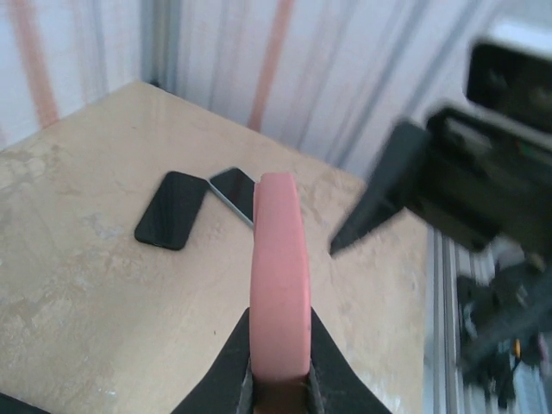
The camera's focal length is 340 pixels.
Of the pink case located at column 278, row 276 and the surface at column 333, row 156, the lower depth value goes to the pink case located at column 278, row 276.
Of the two, the surface at column 219, row 311 and the surface at column 165, row 156, the one nearest the camera is the surface at column 219, row 311.
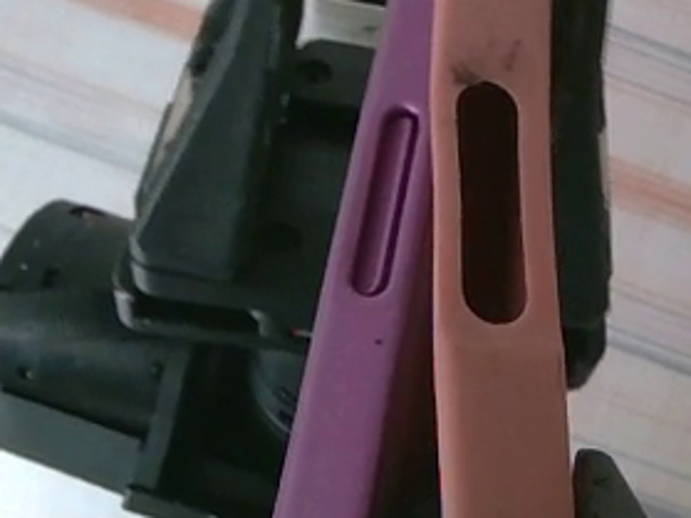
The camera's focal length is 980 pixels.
Of the surface at column 201, row 266 and the pink phone case located at column 499, row 80, the lower depth value goes to the pink phone case located at column 499, row 80.
Of the two, the surface at column 127, row 100 and the surface at column 6, row 425, the one nearest the camera is the surface at column 6, row 425.
